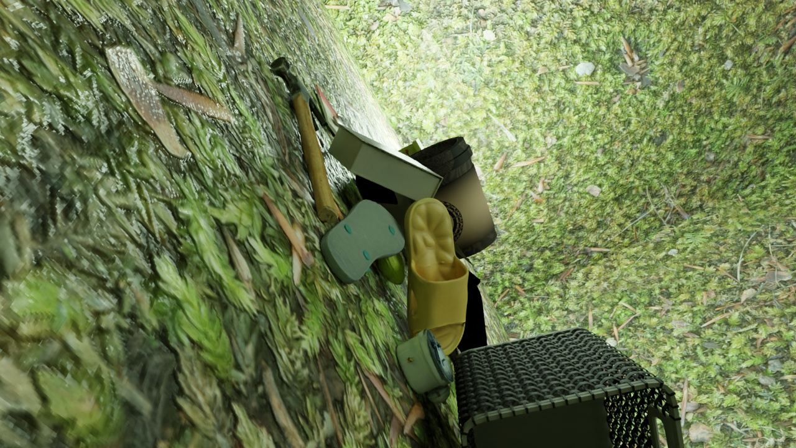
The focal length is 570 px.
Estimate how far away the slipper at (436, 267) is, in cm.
92.4
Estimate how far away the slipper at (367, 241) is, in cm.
82.7
